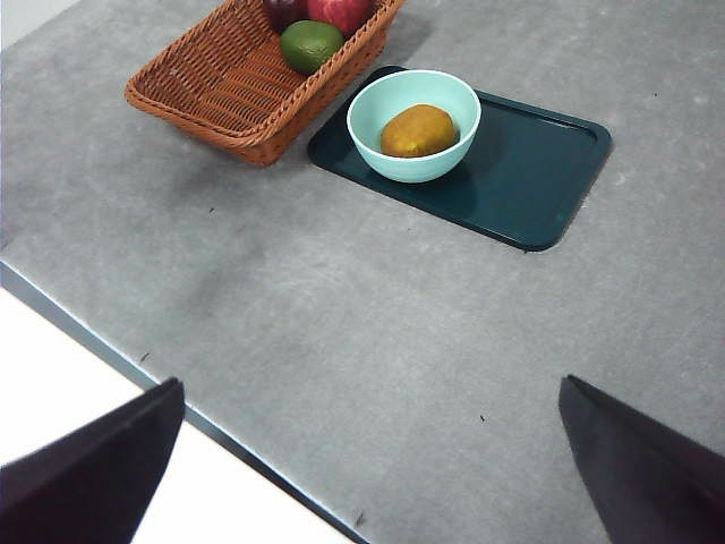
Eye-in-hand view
the tan fruit real width (centimetres): 7
nearer item, the brown wicker basket vs the tan fruit: tan fruit
farther from lens, the green fruit or the teal bowl: green fruit
range to the dark rectangular plate (centimetres): 48
